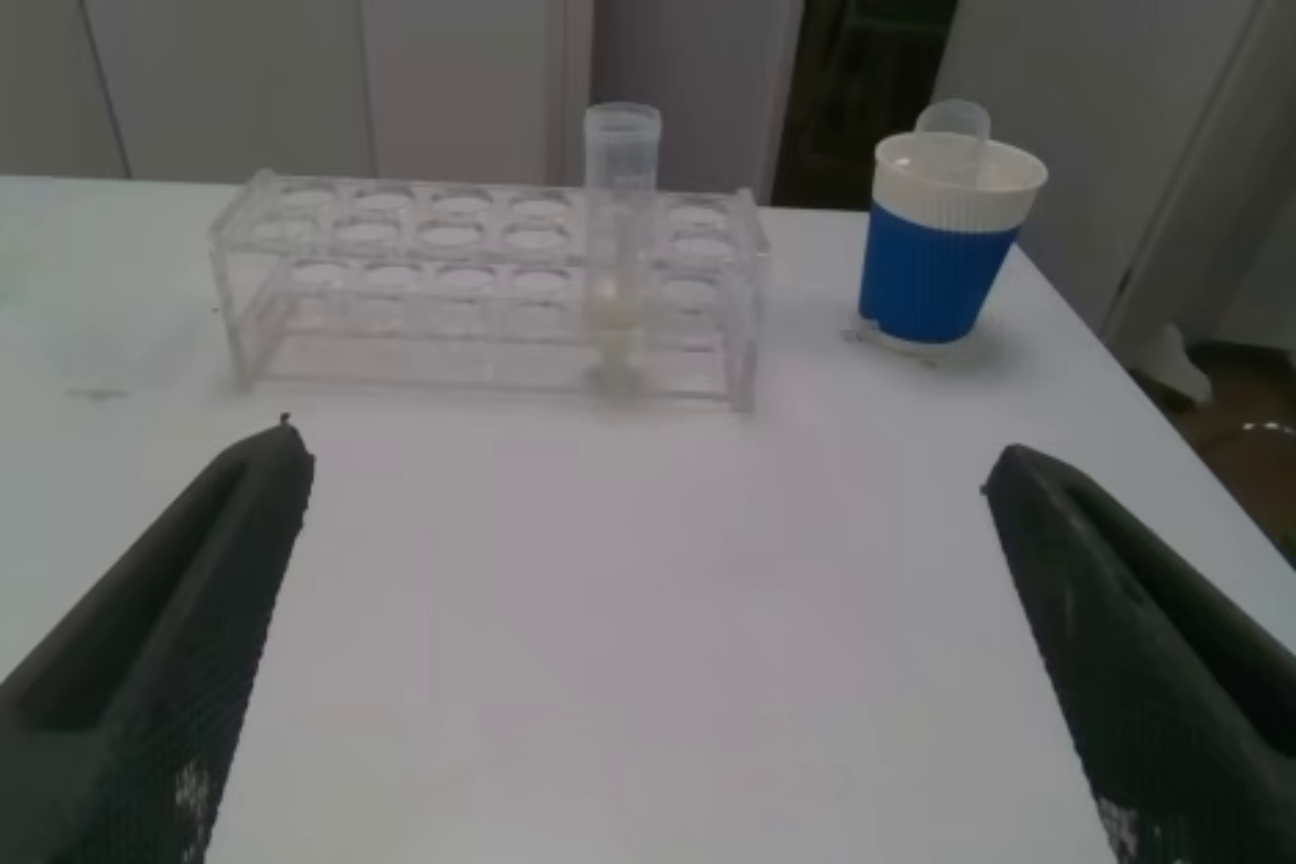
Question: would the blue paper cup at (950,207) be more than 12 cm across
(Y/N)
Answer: N

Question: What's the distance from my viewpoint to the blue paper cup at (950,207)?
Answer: 40.3 cm

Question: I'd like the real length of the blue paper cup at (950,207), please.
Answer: 10.0 cm

